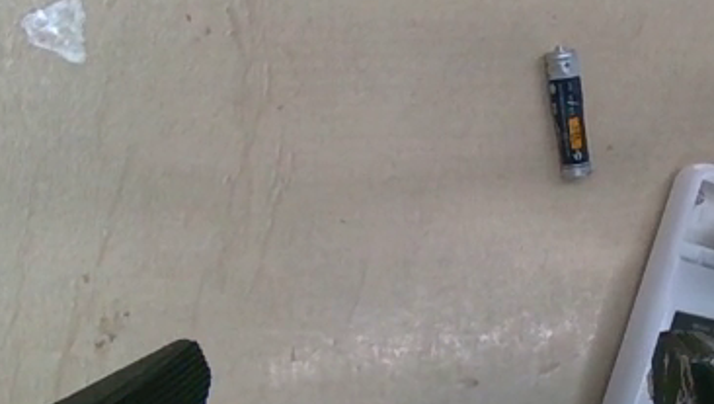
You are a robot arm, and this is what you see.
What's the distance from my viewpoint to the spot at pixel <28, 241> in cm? Estimated at 25.1 cm.
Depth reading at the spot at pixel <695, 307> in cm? I'd say 27.5 cm.
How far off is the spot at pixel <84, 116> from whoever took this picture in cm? I'd say 24.9 cm.
